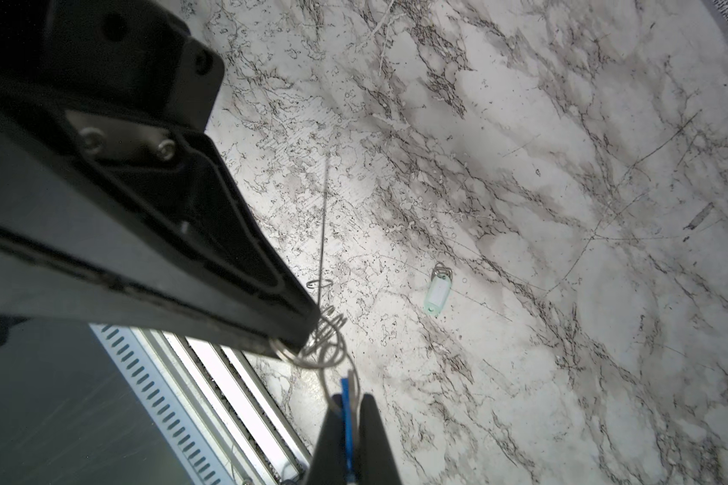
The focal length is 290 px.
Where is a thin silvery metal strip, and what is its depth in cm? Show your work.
Location: (212, 480)
Opposite edges: (159, 428), (186, 410)
Apparent size = √((186 − 159)² + (428 − 410)²) = 32 px
Physical size ≈ 4.0 cm
Depth = focal length × physical size / apparent size = 290 × 4.0 / 32 = 36.2 cm
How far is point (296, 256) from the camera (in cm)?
35.8
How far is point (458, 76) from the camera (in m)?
0.356
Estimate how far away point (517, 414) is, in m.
0.357
